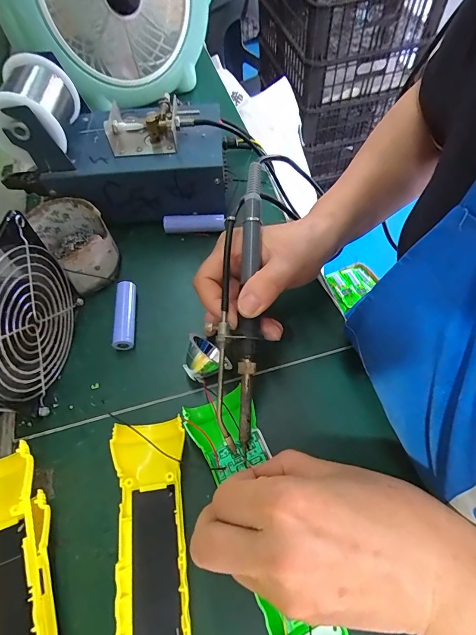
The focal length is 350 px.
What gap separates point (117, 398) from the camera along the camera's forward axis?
28.9 cm

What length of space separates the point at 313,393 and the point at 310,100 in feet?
3.571

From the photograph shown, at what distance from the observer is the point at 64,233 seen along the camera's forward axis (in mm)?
363

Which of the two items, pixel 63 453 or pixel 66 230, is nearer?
pixel 63 453

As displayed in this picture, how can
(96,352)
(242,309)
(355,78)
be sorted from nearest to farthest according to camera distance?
1. (242,309)
2. (96,352)
3. (355,78)

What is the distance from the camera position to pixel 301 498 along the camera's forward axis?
15.8 cm

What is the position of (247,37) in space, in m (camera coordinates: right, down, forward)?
(0.061, -1.765, 2.178)

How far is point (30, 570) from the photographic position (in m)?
0.204

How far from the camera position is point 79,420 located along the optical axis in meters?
0.281

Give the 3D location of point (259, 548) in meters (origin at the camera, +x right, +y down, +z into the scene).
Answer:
(0.010, 0.105, 0.157)

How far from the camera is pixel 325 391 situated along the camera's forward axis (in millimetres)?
291

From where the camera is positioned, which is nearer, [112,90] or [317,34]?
[112,90]

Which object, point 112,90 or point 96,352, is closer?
point 96,352

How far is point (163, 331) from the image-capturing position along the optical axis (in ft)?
1.070

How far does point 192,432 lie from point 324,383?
0.387 ft

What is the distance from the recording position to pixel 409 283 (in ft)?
0.619

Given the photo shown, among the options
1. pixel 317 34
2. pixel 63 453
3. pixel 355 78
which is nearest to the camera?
pixel 63 453

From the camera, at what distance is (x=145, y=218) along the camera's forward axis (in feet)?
1.240

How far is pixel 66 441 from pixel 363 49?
49.31 inches

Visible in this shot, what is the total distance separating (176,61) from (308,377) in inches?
18.98

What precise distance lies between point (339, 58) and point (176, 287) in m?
1.036

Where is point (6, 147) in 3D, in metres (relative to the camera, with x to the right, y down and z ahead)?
(-0.212, -0.155, 0.315)

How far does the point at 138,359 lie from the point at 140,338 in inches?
0.81
